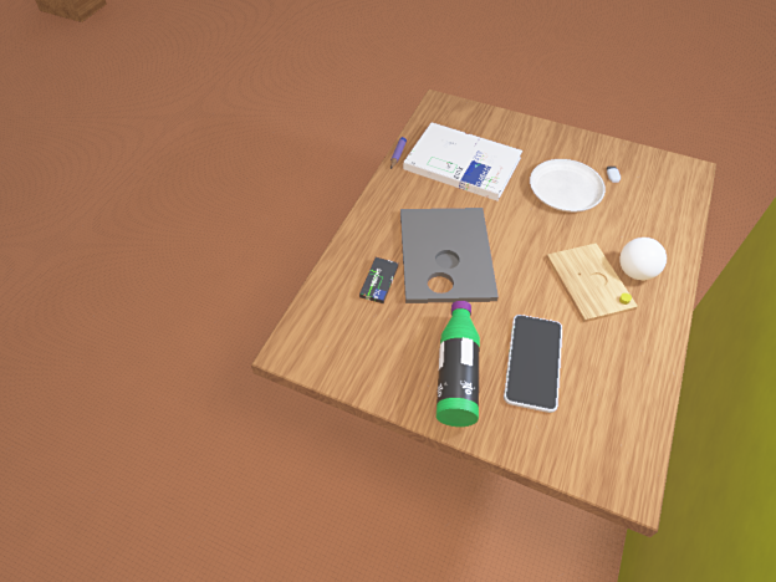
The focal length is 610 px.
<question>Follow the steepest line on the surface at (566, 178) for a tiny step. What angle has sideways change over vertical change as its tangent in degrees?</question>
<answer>approximately 90 deg</answer>
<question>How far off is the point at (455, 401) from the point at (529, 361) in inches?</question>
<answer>approximately 6.0 inches</answer>
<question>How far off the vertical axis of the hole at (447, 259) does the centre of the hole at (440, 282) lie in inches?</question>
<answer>approximately 1.9 inches</answer>
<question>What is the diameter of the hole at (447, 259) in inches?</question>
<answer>approximately 1.6 inches</answer>
